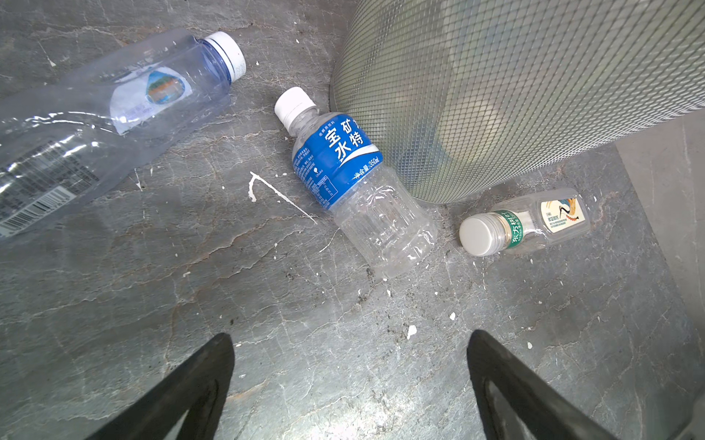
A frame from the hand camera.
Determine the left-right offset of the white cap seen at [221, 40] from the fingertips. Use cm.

Approximately 9.7cm left.

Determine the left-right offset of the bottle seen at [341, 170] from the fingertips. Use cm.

Approximately 0.6cm left.

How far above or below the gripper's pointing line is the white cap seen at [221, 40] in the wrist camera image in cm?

Looks like 11.1cm up.

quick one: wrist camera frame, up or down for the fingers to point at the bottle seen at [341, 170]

Up in the wrist-cam view.

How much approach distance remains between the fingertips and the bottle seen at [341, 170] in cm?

The bottle seen at [341, 170] is 11.0cm ahead.

